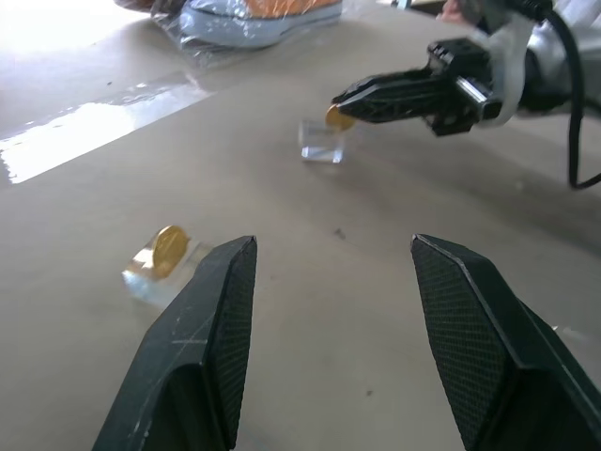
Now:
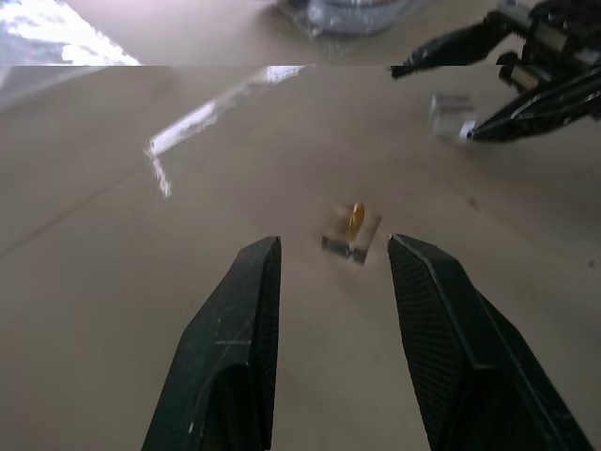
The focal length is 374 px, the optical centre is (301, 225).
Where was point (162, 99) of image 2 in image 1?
out of view
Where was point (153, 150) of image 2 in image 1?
out of view
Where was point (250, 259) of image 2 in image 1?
on the gripper
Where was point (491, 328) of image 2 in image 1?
on the gripper
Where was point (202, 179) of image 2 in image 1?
out of view
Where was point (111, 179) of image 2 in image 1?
out of view
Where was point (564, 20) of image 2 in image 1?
moved
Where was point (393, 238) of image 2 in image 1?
on the gripper
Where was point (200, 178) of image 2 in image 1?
out of view
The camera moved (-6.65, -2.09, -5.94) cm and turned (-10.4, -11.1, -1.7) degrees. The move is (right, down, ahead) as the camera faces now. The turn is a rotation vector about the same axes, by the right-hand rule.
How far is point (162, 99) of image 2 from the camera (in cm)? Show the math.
Same point in image 1: out of view, so can't triangulate
Estimated depth ≈ 33.5 cm
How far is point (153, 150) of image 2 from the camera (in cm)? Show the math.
Same point in image 1: out of view, so can't triangulate
Estimated depth ≈ 29.6 cm
